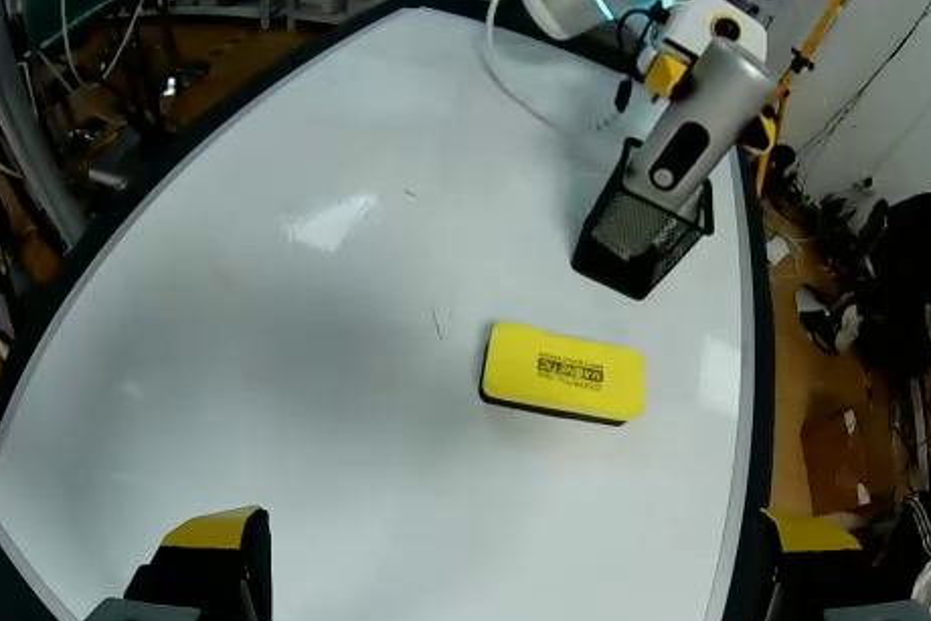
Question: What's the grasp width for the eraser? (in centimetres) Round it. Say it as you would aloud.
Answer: Five centimetres

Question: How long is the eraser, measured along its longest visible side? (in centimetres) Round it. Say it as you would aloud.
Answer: Eleven centimetres

